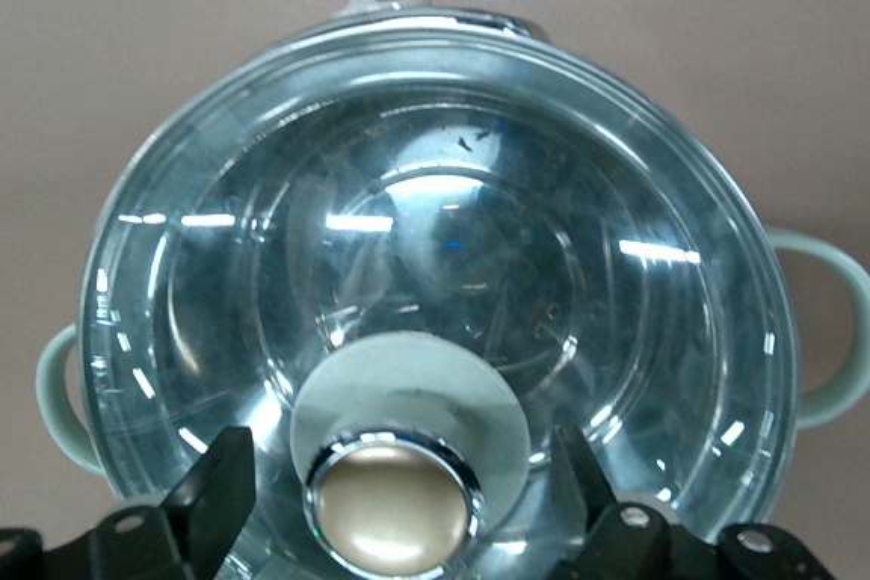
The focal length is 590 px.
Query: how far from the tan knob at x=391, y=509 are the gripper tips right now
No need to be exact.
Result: ~1 inch
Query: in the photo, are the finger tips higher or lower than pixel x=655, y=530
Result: higher
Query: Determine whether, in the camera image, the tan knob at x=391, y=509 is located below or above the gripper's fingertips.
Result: below
